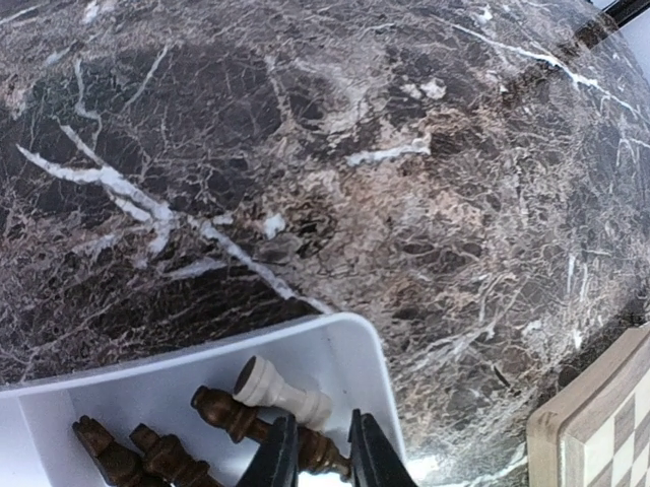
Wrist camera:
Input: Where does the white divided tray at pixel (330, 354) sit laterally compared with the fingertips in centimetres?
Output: right 0.2 centimeters
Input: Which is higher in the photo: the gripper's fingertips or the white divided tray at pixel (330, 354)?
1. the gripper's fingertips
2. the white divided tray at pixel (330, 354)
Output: 2
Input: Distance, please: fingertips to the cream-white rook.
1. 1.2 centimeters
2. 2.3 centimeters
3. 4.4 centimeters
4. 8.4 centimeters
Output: 2
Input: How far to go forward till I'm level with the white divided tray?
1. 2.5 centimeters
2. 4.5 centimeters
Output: 1
